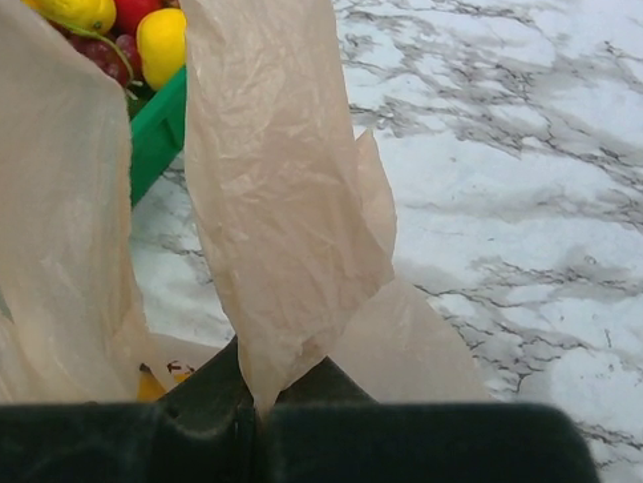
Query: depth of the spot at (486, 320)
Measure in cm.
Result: Depth: 32cm.
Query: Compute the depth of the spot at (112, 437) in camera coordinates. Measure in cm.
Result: 3cm from the camera.
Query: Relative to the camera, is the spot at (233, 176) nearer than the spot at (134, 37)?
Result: Yep
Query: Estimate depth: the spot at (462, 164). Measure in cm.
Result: Its depth is about 38cm.
